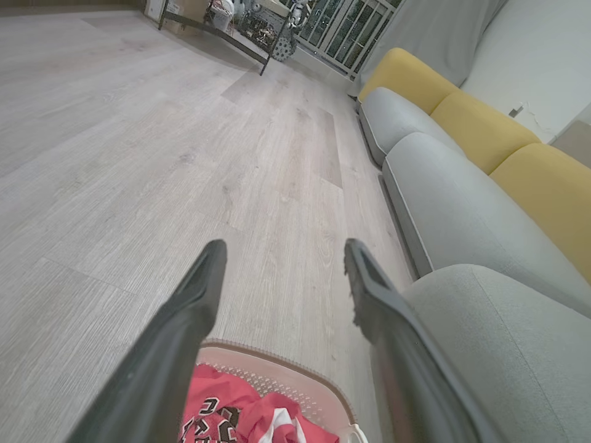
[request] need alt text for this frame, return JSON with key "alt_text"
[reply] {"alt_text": "Tilted view past two dark gripper fingers of a living room floor, a grey and yellow sofa and a pink basket with red cloth in it"}
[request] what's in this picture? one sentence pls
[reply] A wrist or gripper camera view, with two dark fingers in front, of a pink basket holding red fabric on a light wood-look floor, beside a grey and yellow sofa.
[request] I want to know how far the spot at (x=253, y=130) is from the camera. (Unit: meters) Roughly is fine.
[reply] Approx. 1.42 meters
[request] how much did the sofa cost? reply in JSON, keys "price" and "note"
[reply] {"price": null, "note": "can't tell the price from a photo"}
